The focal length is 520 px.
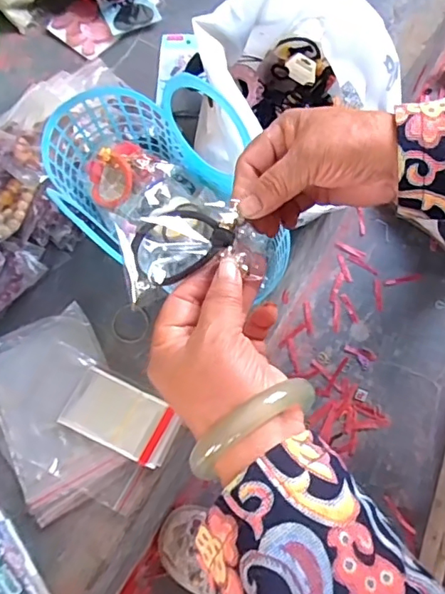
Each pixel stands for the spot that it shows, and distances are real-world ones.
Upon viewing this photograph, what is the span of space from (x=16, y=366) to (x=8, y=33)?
477mm

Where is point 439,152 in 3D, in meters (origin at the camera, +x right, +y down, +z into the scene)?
(0.129, -0.086, 0.285)

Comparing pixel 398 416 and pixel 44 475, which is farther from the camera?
pixel 398 416

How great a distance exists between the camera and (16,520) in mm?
596

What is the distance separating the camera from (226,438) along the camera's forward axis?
0.274 meters

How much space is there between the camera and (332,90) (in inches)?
26.18

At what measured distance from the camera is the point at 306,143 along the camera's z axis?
30.0cm

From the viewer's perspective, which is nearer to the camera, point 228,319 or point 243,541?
point 243,541

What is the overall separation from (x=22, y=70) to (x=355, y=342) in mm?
622

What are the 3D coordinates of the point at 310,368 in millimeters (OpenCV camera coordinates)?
(136, 104, 786)

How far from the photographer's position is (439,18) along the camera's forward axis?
2.280 feet

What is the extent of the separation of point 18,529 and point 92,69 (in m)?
0.564

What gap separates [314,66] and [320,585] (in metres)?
0.598

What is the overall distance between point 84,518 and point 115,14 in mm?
656

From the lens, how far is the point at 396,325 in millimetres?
787

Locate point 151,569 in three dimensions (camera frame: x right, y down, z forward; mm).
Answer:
(-85, 354, 756)

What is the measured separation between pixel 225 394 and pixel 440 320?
0.607 m

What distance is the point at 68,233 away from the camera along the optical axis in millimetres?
652

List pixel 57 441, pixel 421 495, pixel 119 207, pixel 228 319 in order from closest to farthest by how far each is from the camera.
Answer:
1. pixel 228 319
2. pixel 119 207
3. pixel 57 441
4. pixel 421 495

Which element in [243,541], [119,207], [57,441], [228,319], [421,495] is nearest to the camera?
[243,541]

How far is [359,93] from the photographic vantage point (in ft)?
1.971

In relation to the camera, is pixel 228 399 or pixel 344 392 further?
pixel 344 392

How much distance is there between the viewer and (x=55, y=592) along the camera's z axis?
0.580 m
